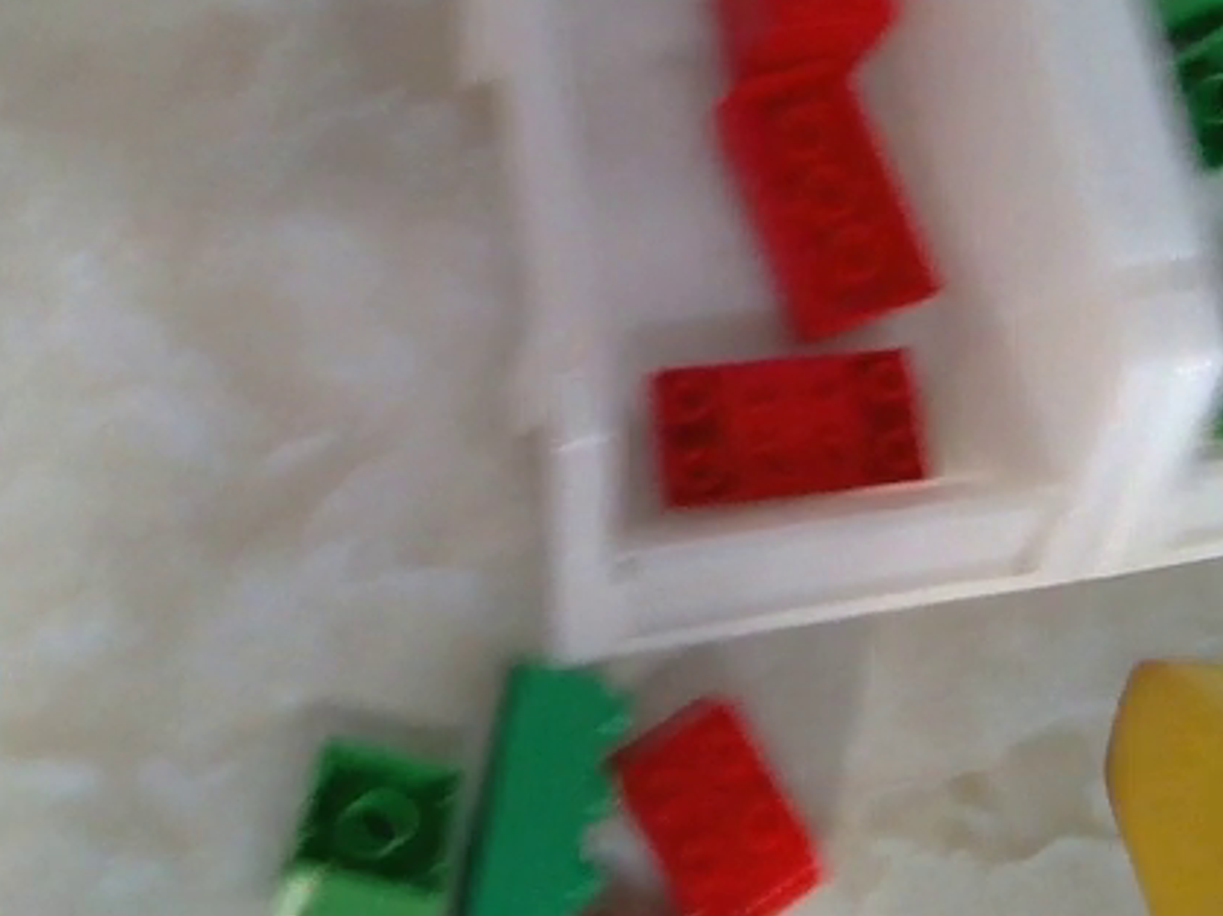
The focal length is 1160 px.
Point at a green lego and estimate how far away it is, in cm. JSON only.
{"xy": [361, 896], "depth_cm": 22.1}
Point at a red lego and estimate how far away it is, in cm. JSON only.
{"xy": [732, 847], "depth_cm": 24.0}
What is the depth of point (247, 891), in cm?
24.6
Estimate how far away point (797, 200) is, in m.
0.277
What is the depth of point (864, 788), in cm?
26.6
